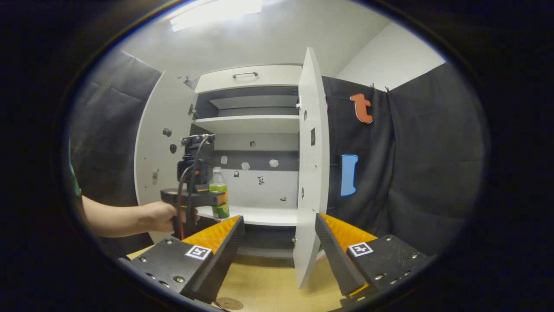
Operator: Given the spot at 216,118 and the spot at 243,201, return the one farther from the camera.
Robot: the spot at 243,201
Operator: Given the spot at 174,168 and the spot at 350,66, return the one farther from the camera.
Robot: the spot at 350,66
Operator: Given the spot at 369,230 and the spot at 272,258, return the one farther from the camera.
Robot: the spot at 369,230
